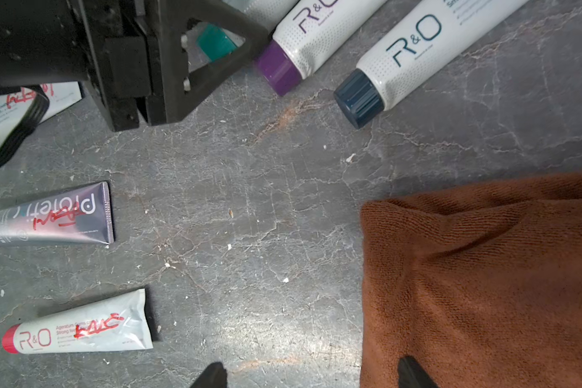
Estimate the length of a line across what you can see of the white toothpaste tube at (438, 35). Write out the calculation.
Actual size ~ 3.4 cm
Opposite edges: (416, 7), (455, 57)
Size in pixels = sqrt((455 - 416)**2 + (57 - 7)**2) = 63 px
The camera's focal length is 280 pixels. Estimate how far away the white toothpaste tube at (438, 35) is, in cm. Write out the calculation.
Depth = focal length * actual size / size in pixels = 280 * 3.4 / 63 = 15.1 cm
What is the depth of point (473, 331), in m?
0.156
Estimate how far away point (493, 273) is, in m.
0.150
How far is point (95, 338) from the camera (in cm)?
25.2
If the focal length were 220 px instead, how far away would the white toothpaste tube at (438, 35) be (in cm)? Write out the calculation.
Depth = focal length * actual size / size in pixels = 220 * 3.4 / 63 = 11.9 cm
